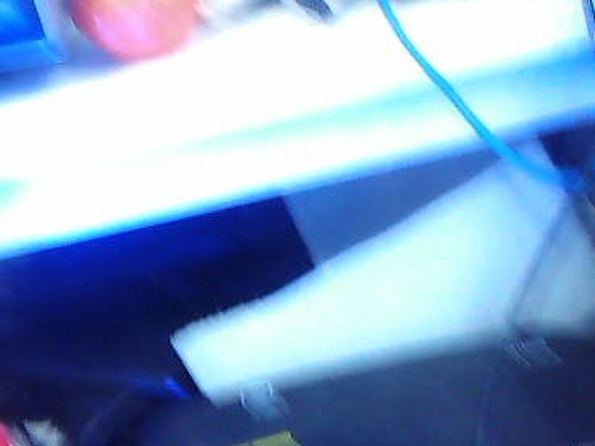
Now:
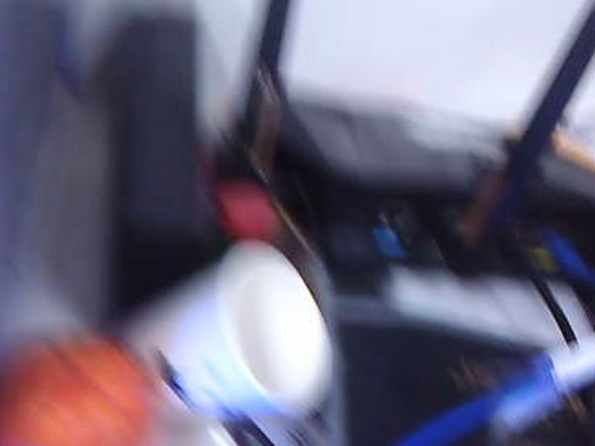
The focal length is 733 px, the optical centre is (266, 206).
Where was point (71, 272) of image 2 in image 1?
out of view
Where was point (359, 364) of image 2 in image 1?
out of view
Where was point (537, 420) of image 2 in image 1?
out of view
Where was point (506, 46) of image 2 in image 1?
out of view
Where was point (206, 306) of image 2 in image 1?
out of view
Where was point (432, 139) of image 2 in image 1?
out of view
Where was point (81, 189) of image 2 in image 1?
out of view
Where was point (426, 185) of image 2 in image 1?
out of view
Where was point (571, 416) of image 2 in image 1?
out of view
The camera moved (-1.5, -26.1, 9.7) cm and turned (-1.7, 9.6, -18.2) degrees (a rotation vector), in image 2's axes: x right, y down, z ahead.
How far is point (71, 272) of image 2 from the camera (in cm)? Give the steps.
Match in image 1: out of view, so can't triangulate
Depth by eye ~ 43.6 cm
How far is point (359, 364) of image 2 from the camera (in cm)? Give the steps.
Match in image 1: out of view, so can't triangulate
Depth by eye ~ 36.1 cm
